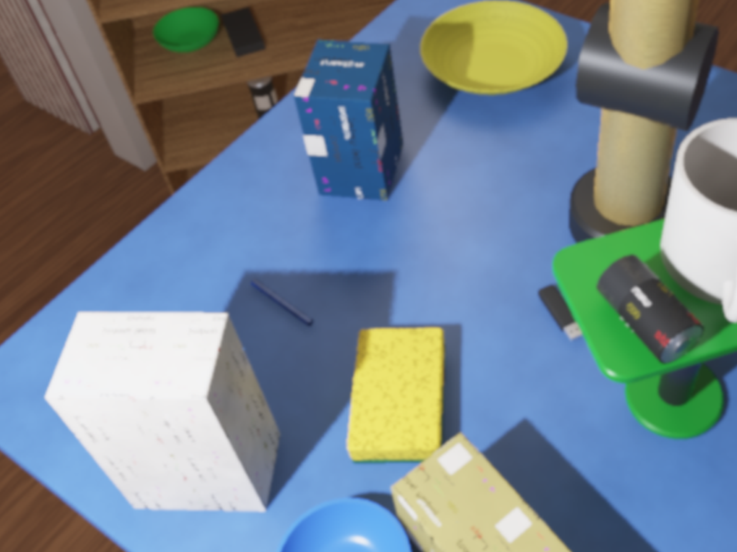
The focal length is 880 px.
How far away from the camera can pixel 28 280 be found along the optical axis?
6.901 feet

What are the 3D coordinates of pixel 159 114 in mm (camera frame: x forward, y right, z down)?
(2061, -481, -376)

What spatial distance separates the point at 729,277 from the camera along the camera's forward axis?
1.673ft

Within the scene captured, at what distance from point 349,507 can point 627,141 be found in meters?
0.34

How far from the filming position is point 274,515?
65.7cm

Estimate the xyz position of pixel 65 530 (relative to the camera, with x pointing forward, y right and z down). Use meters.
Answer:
(1.716, -0.552, 0.464)

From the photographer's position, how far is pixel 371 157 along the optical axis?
2.575 feet

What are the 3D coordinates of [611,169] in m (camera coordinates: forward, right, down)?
(0.690, 0.195, -0.086)

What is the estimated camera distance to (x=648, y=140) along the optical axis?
64.9 cm

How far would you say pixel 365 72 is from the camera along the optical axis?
29.67 inches

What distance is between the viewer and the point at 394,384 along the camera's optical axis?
2.228ft

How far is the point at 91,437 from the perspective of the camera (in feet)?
1.93

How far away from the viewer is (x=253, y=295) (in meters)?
0.78

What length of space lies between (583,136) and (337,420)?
0.37 meters
